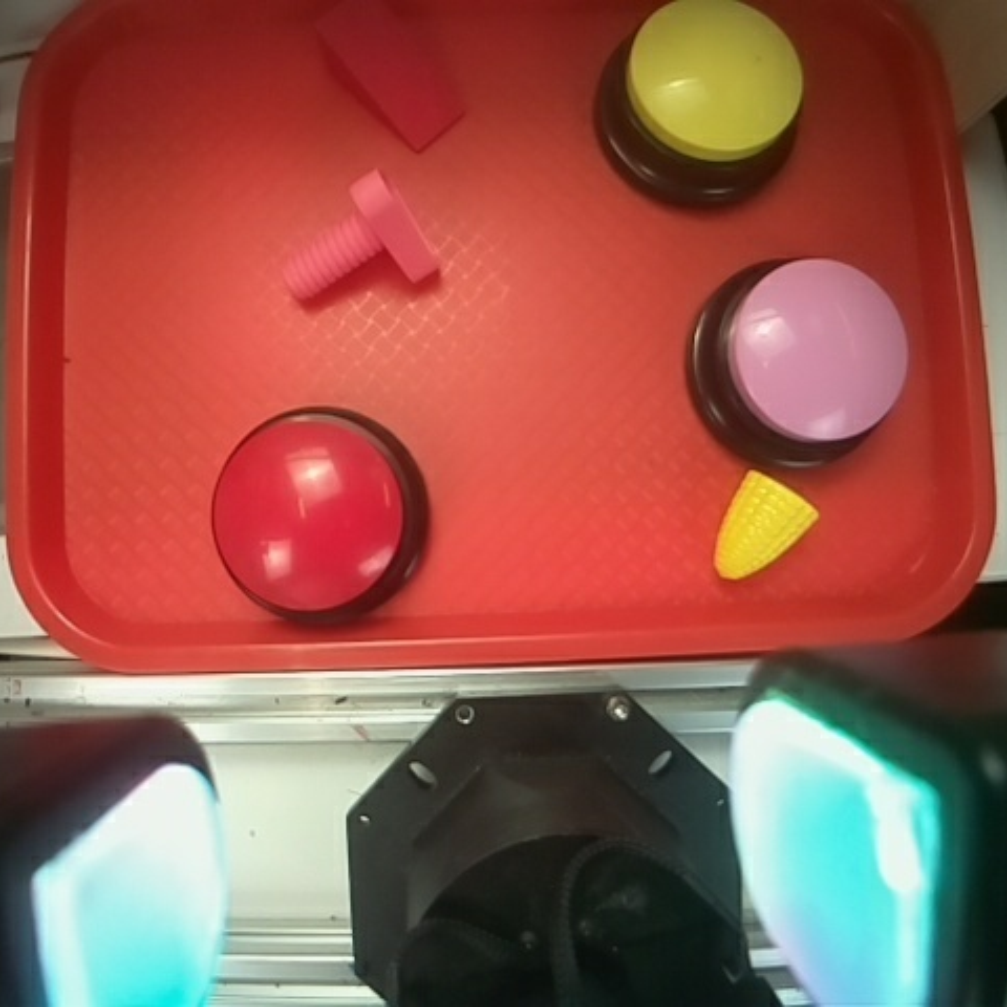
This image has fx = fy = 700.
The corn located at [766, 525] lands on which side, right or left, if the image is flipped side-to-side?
Left
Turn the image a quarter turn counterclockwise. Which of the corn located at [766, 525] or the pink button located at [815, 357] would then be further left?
The pink button
